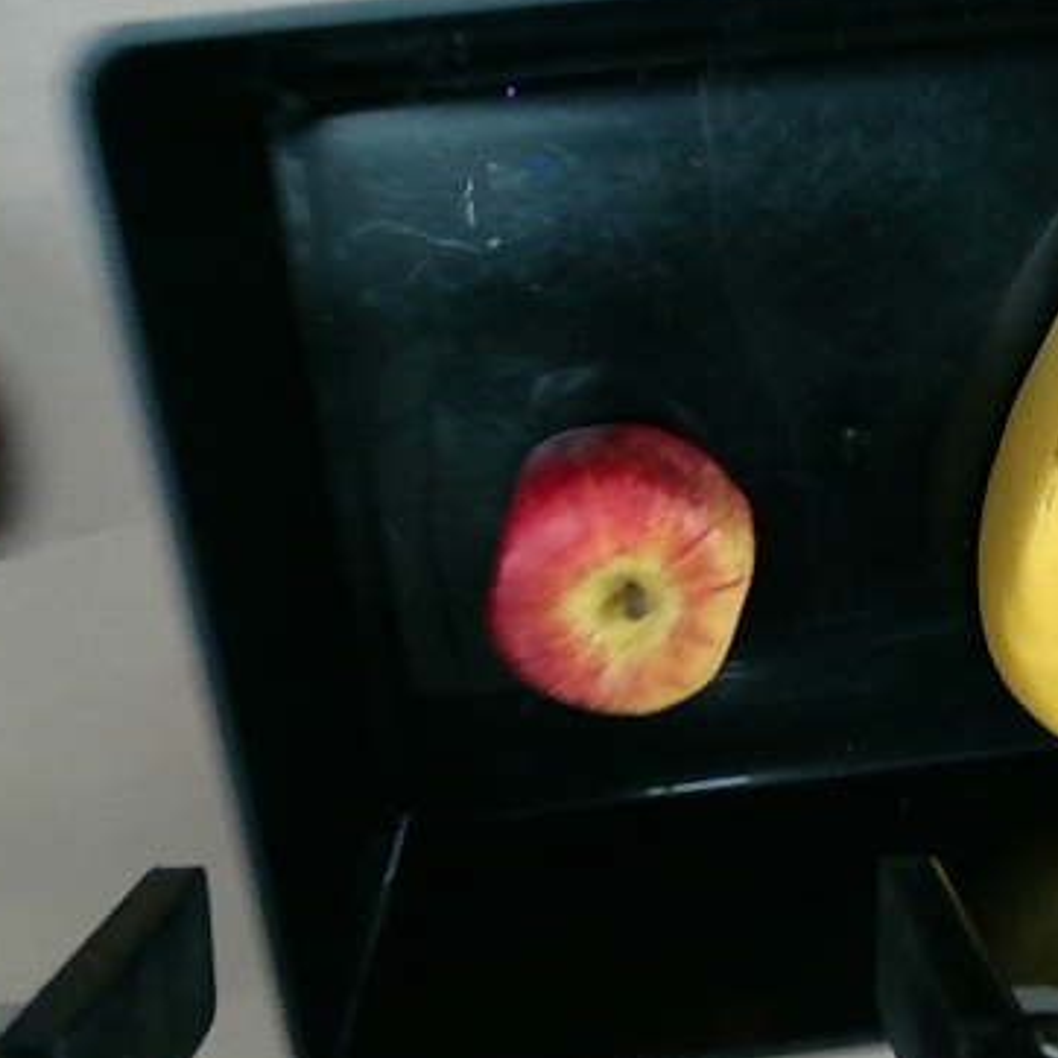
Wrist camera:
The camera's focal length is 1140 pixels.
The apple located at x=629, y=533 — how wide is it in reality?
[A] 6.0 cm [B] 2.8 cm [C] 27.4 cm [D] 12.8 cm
[A]
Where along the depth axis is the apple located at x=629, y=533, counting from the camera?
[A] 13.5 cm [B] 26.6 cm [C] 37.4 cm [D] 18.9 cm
[B]
